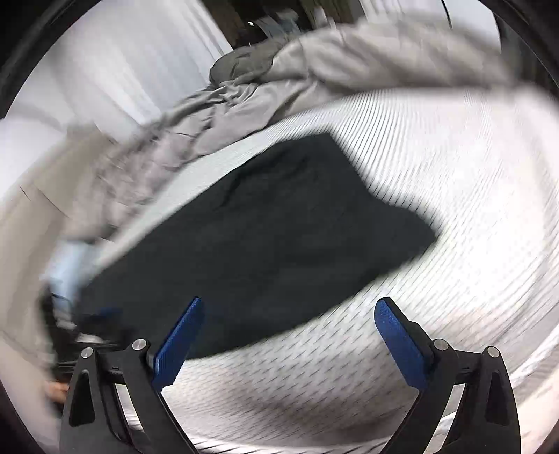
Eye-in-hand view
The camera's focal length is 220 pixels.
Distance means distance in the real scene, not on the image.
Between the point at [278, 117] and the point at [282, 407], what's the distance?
about 56.6 centimetres
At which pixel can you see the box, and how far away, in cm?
I don't see the box anywhere in the frame.
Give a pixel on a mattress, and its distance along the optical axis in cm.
[437, 196], 16.0 centimetres
